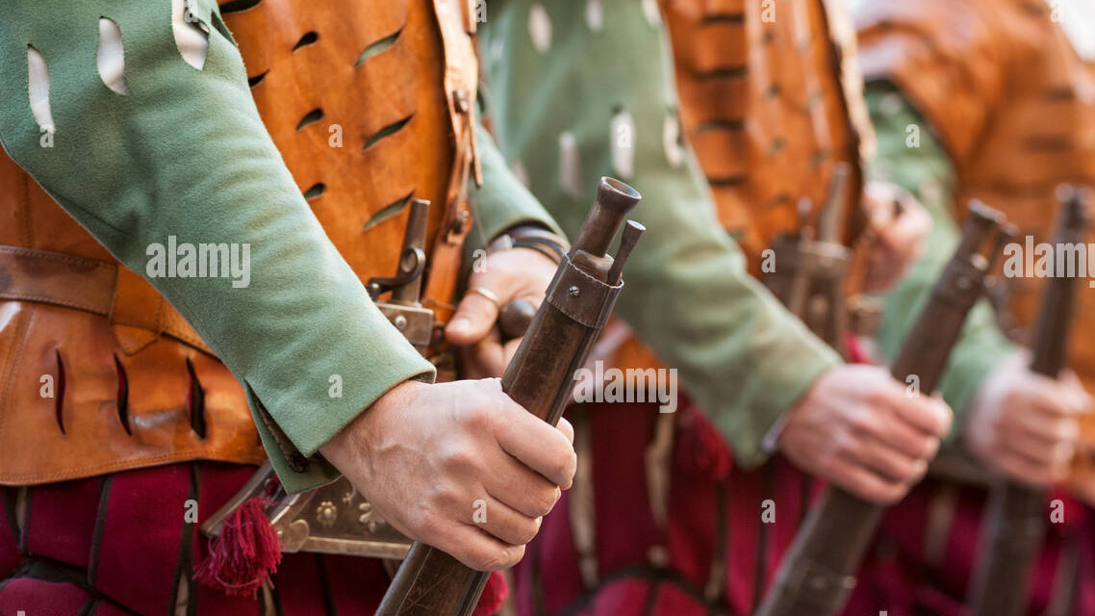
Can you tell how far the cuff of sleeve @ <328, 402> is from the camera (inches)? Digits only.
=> 42
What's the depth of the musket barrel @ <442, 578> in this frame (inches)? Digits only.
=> 44
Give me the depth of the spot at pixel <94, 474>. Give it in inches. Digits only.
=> 46
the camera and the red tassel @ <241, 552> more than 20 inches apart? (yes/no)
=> Yes
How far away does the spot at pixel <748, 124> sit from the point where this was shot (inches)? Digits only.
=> 67
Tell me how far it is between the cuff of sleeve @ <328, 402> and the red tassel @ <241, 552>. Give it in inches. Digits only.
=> 5
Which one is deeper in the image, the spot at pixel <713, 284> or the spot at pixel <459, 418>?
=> spot at pixel <713, 284>
